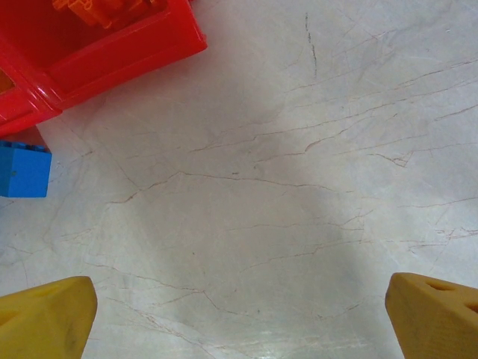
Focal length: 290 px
so is the blue brick left of the tool tip or what
Yes or no? Answer: yes
What is the projected distance from the fingertips to the blue brick along the approach direction in centimeters? Number only. Answer: 14.2
